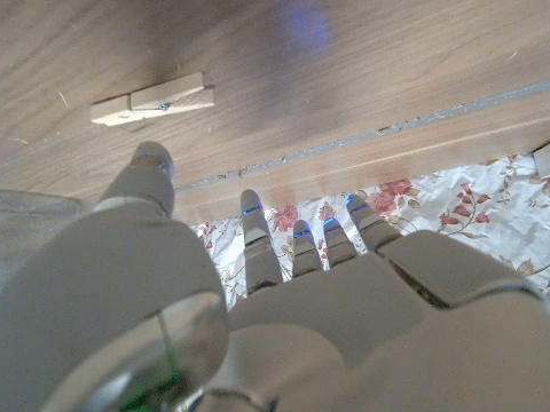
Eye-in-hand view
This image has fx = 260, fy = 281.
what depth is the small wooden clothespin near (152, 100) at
6.5 inches

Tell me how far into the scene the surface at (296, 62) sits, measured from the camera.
6.0 inches

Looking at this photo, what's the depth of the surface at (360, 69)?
6.4 inches

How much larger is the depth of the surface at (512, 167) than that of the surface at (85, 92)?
10.2 inches

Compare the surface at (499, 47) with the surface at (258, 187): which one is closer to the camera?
The surface at (499, 47)

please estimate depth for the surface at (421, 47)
5.8 inches

